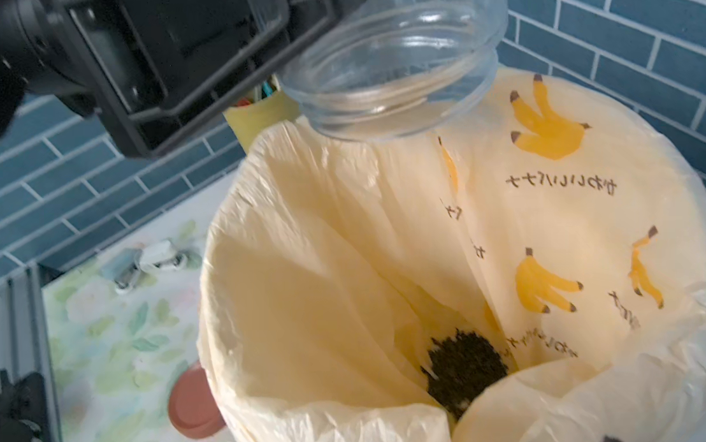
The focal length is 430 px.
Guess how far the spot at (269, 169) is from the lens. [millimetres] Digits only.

288

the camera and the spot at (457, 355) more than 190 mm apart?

yep

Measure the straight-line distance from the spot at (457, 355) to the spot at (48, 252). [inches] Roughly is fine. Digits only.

27

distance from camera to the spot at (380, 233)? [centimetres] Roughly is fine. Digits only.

36

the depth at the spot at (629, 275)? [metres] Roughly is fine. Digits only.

0.26

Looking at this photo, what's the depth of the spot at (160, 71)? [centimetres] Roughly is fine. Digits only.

13

